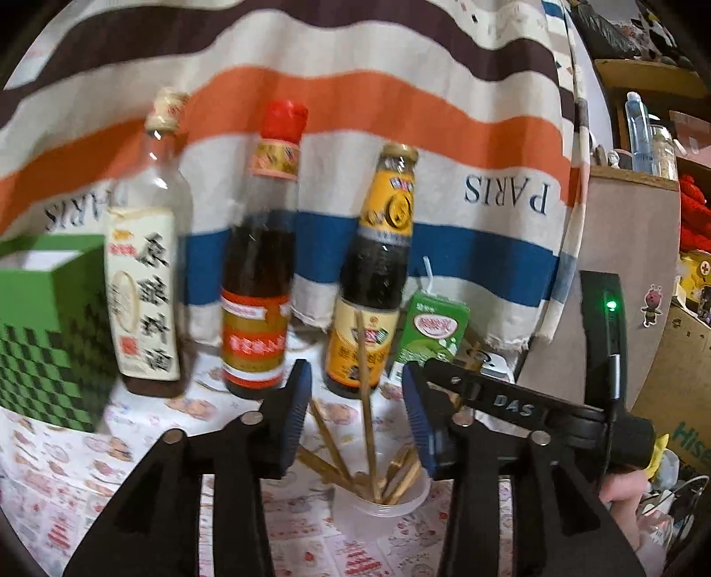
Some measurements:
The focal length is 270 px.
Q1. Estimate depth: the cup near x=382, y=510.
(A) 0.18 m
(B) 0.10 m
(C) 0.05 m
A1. (A)

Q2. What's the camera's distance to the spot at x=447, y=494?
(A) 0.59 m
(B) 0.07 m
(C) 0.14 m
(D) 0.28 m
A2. (D)

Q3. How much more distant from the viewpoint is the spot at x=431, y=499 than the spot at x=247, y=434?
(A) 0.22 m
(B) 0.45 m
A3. (A)

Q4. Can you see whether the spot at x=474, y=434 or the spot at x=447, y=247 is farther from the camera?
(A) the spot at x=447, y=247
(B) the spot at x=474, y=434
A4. (A)

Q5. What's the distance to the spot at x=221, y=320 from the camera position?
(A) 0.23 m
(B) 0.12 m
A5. (A)

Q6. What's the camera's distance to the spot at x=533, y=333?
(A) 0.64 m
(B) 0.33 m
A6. (B)

